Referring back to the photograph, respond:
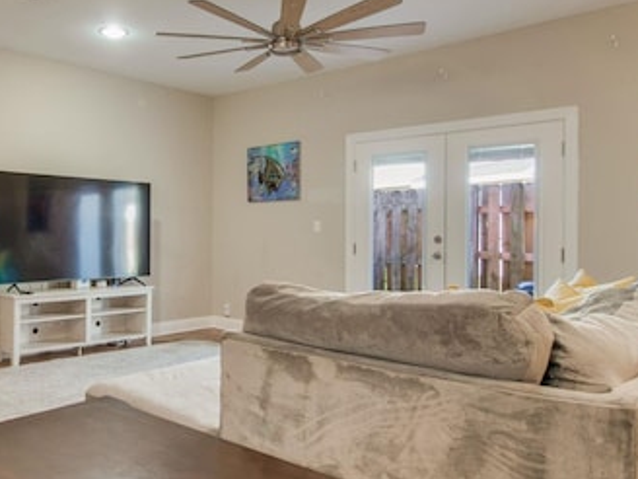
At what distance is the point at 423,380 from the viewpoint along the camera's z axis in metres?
1.39

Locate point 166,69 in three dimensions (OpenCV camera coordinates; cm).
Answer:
(-147, -162, 539)

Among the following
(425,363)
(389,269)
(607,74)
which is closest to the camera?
(425,363)

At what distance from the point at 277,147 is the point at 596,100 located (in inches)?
110

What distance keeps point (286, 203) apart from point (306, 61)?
241 centimetres

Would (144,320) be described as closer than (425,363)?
No

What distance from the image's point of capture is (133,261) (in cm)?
530

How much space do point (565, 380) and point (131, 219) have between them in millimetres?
4575

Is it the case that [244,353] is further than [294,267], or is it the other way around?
[294,267]

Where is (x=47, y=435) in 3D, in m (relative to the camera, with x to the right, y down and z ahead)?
(-0.78, 0.57, 1.55)

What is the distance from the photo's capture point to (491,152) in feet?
16.3

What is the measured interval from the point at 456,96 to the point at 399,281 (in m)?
1.60

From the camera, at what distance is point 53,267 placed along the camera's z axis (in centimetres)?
463

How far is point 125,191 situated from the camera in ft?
17.3

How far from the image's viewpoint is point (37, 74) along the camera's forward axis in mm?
4816

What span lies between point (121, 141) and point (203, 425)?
14.4 ft

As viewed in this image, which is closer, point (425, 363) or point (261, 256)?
point (425, 363)

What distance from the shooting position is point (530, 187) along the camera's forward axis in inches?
190

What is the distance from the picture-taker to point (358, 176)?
220 inches

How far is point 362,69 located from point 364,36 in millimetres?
2199

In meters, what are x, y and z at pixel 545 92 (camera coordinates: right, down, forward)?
(1.59, -1.07, 4.72)

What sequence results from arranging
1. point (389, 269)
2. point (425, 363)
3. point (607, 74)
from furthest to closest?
1. point (389, 269)
2. point (607, 74)
3. point (425, 363)

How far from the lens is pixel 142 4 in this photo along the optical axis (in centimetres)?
385
